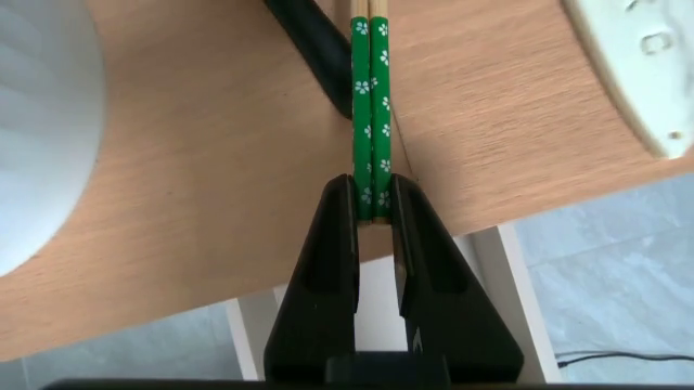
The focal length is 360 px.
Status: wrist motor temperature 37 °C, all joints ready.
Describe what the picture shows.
A black gripper holds a pair of green flowered chopsticks above a wooden surface, with a black-handled item, white objects and an open drawer nearby.
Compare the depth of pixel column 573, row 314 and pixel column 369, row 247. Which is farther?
pixel column 573, row 314
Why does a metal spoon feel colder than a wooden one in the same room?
Metal conducts heat away from your hand faster than wood does.
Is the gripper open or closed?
Closed on the chopsticks
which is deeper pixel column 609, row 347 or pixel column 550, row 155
pixel column 609, row 347
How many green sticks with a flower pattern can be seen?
There are two green sticks with a flower pattern.
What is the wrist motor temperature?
The wrist motor temperature is 37 °C.
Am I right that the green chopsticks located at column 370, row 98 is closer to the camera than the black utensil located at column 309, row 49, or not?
yes
